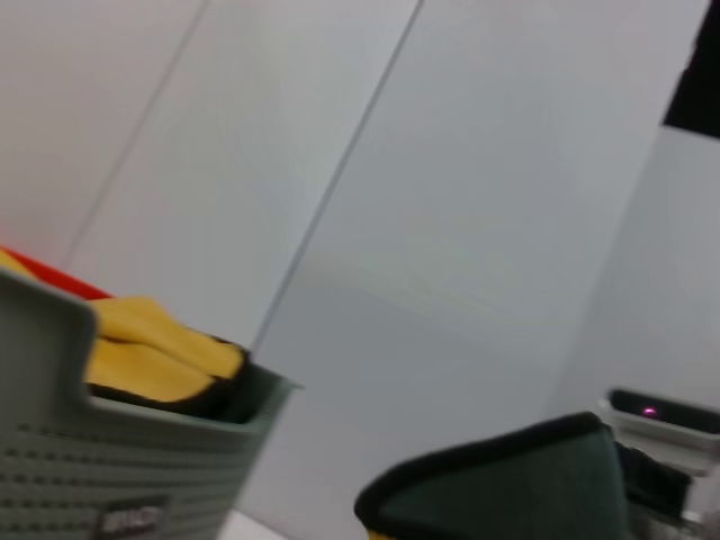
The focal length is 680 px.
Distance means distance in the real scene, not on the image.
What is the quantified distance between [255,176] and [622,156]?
518 mm

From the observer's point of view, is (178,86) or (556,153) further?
(556,153)

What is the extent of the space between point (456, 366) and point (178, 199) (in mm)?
433

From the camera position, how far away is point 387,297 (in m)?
0.961

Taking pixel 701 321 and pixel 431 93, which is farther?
pixel 701 321

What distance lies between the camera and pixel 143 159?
0.658 meters

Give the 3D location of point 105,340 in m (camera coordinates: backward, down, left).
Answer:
(-0.451, 0.044, 0.162)

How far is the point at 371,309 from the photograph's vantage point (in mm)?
959

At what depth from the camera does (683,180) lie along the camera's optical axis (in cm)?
158.7

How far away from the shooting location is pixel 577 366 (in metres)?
1.520

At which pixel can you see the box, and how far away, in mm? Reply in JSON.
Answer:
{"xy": [66, 449], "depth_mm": 282}

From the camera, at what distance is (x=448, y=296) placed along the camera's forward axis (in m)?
0.951

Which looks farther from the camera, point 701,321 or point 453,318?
point 701,321

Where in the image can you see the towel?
(506, 495)

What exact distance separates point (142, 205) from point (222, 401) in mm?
316

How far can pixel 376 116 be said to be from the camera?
102.7 cm

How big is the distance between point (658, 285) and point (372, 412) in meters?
0.905

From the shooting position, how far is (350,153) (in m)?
1.013

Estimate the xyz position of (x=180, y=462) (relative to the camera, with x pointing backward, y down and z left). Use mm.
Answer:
(-369, 102, 92)
